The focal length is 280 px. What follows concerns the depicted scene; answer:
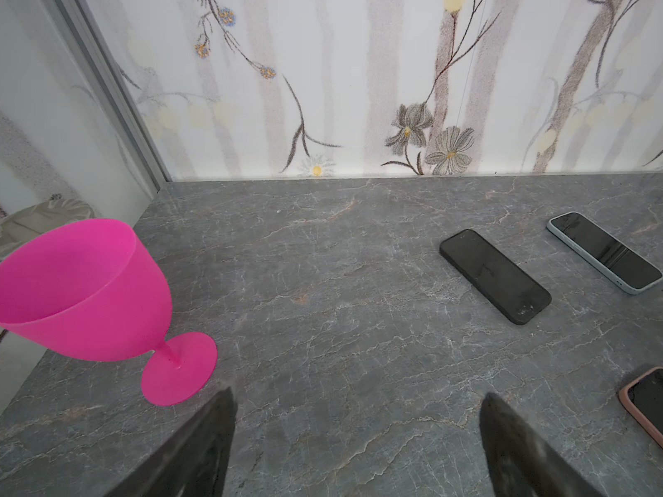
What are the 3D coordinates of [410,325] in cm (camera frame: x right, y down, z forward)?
(9.9, 9.0, 33.8)

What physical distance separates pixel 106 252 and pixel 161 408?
160 millimetres

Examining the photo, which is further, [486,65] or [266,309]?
[486,65]

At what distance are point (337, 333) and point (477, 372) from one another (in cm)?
16.3

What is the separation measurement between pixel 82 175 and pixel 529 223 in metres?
0.72

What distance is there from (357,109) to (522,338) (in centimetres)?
44.0

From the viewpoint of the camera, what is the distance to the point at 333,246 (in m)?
0.43

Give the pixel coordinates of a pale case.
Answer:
(606, 252)

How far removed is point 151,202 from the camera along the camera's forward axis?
0.53 meters

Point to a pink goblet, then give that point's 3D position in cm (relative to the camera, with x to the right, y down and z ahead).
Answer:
(79,288), at (-19.1, 2.8, 23.3)

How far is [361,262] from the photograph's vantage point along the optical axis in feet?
1.34

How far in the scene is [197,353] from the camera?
0.33 m

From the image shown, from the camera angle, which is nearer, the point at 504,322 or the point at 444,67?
the point at 504,322

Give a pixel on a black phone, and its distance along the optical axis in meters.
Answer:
(495, 274), 0.369 meters

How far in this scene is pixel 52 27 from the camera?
40.9 cm

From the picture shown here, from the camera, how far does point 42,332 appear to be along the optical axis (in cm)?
18.3

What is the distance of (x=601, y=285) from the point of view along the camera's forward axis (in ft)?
1.18

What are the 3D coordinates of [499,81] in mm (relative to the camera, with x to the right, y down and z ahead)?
(312, -289, 481)

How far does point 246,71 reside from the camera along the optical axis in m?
0.48

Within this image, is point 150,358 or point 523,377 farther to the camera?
point 150,358
